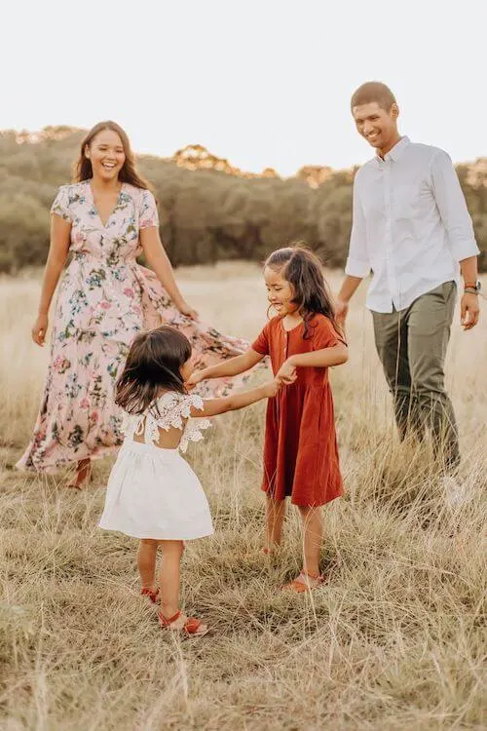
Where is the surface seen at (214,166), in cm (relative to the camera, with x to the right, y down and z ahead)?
(-90, -622, 2738)

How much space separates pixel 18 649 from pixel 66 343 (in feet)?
8.74

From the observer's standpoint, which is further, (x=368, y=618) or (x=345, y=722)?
(x=368, y=618)

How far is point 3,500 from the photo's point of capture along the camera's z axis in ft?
14.9

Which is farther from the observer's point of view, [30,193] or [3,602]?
[30,193]

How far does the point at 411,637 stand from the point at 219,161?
25.6 m

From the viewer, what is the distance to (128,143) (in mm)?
5133

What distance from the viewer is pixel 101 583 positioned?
142 inches

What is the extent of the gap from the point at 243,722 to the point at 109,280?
3166 millimetres

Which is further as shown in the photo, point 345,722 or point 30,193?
point 30,193

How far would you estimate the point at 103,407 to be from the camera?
5211mm

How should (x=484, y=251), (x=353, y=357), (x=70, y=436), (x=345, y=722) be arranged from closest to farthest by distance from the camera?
(x=345, y=722), (x=70, y=436), (x=353, y=357), (x=484, y=251)

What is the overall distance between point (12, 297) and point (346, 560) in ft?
32.1

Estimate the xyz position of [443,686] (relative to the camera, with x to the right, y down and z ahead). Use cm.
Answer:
(57, 91, 249)

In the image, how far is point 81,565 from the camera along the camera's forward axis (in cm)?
381

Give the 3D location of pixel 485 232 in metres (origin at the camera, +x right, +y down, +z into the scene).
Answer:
(6.05, -3.32, 21.89)

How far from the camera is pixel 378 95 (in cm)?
428

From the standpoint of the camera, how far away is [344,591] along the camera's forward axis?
3.28 metres

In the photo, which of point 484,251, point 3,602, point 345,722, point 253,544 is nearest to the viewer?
point 345,722

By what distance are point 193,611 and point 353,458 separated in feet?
5.26

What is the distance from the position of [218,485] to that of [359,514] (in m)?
0.90

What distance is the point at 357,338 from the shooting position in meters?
9.41

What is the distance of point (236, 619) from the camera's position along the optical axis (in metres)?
3.32
